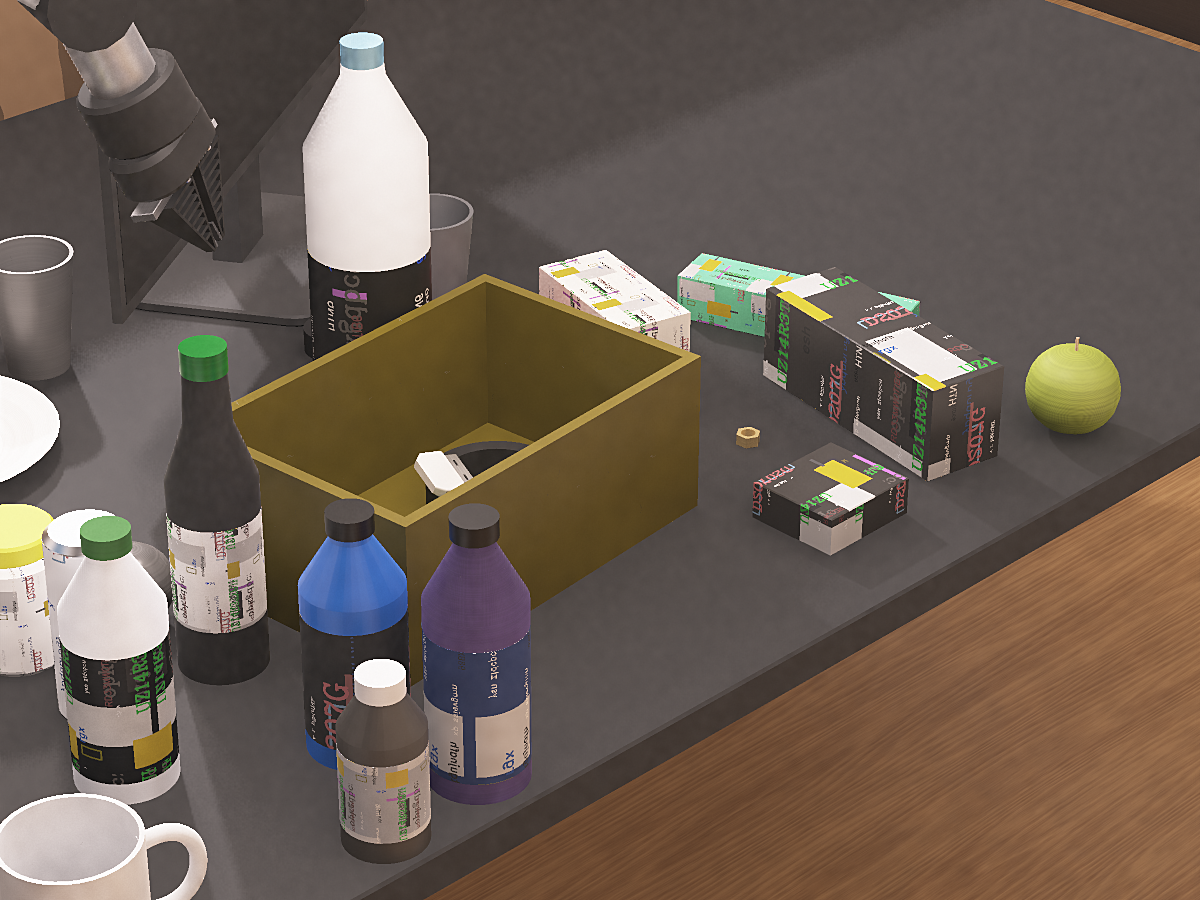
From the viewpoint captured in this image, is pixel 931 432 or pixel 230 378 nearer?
pixel 931 432

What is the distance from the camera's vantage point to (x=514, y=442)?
7.148ft

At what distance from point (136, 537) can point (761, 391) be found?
0.50 meters

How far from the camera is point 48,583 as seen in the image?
186.9cm

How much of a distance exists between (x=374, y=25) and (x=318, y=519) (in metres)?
1.10

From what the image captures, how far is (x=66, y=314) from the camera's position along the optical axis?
230.1 centimetres

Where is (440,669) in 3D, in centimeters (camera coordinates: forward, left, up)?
(180.2, 9.5, -13.1)

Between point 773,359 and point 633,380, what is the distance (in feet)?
0.67

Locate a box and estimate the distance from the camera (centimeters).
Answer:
(830, 498), 210.6 centimeters

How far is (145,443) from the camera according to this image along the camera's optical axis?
7.317 ft

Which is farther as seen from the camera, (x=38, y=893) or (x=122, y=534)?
(x=122, y=534)

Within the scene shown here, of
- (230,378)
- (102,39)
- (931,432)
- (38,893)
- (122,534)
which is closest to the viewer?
(38,893)

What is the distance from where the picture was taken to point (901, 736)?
3139mm

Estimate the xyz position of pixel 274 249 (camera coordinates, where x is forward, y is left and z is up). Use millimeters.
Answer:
(2493, 268, 165)

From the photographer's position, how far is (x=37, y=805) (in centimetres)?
169.8

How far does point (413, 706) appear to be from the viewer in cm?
176.7

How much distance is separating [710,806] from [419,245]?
1048 millimetres

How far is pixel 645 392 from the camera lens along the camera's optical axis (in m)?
2.06
